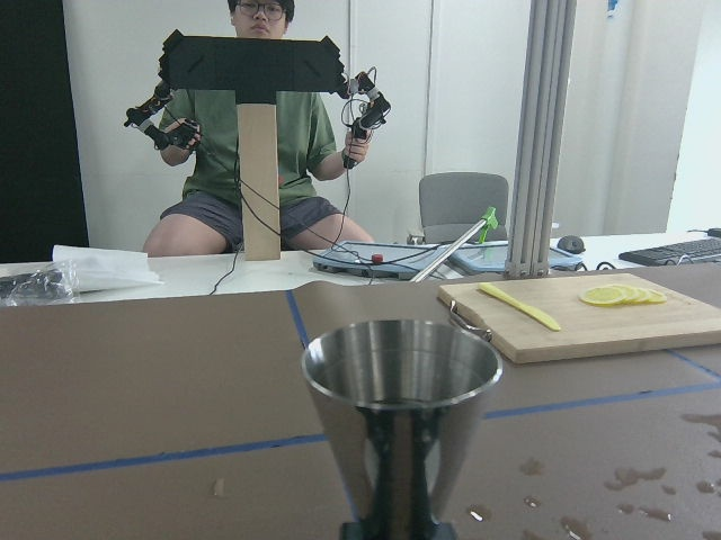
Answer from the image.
### Along the viewing direction, how far away is the spot at pixel (374, 107)? Round it. Tell me briefly.
1.4 meters or so.

### How far off is the spot at pixel (176, 287) from whoever took this picture? Round it. Tell me briefly.
Approximately 1.1 meters.

### I'm trying to tell which is farther from the camera, the spot at pixel (543, 205) or the spot at pixel (17, 389). Answer in a sentence.
The spot at pixel (543, 205) is further.

### Tell me the distance between the camera and the spot at pixel (398, 59). Round it. Answer in a sentence.
It's 2.6 meters away.

### How far back from the lens is the spot at pixel (423, 20)? Round it. Answer in a sentence.
I'd estimate 2.6 meters.

